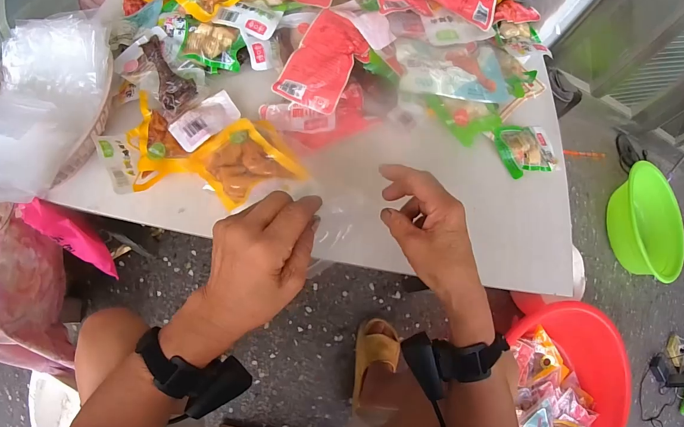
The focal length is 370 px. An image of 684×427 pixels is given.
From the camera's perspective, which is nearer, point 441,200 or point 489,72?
point 441,200

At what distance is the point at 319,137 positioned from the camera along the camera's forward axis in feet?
1.347

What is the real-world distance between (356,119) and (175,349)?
319mm

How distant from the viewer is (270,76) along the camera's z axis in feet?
1.429

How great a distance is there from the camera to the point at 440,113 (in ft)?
1.433

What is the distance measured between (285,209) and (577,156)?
4.497 feet

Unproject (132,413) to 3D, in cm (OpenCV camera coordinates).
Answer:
(-17.4, 16.8, 23.5)

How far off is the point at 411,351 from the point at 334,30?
0.371 meters

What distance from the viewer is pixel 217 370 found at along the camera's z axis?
28.7cm

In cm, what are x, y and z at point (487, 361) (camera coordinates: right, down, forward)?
(13.5, 13.5, 29.7)

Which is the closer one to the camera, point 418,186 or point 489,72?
point 418,186

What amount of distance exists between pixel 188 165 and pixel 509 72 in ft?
1.435

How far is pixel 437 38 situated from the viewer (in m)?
0.369

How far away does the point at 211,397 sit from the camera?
0.285m

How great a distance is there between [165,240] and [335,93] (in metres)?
0.599

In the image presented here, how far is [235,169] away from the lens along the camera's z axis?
36.2 centimetres

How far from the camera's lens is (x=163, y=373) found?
9.54 inches

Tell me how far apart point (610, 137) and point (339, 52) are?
4.878 feet

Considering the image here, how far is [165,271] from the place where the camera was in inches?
30.57

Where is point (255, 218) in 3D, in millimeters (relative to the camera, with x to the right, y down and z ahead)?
(-61, 3, 253)
